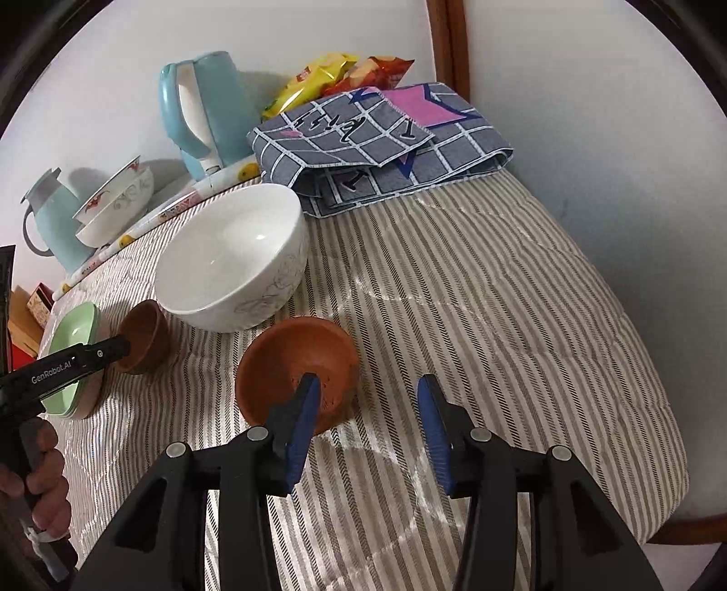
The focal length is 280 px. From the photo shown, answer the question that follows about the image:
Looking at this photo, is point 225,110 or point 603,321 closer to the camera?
point 603,321

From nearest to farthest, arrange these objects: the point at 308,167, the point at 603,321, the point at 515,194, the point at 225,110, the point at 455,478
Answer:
the point at 455,478, the point at 603,321, the point at 308,167, the point at 515,194, the point at 225,110

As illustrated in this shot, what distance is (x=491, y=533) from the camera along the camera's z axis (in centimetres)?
3.9

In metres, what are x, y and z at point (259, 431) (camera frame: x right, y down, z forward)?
(-0.033, 0.036, 0.074)

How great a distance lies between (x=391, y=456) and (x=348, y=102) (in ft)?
1.15

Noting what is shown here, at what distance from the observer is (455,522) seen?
11.1cm

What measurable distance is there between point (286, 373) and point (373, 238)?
0.425 ft

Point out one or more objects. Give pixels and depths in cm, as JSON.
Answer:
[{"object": "folded grey checked cloth", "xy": [377, 145], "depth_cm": 25.8}, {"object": "small brown bowl", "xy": [300, 364], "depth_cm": 16.1}, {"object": "white bowl", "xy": [231, 263], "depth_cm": 21.2}]

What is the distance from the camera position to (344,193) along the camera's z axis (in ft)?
0.81

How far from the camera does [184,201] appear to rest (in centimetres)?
31.0

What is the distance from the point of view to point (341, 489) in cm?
12.9

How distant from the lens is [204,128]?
27.5cm

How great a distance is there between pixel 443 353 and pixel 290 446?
117 millimetres

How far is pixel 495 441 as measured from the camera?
0.07 m

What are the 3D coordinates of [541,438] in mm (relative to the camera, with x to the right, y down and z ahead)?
(99, 74, 126)

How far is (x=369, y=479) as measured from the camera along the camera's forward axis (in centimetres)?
13.1

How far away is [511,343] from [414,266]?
3.51 inches

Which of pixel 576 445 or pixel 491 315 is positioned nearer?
pixel 576 445
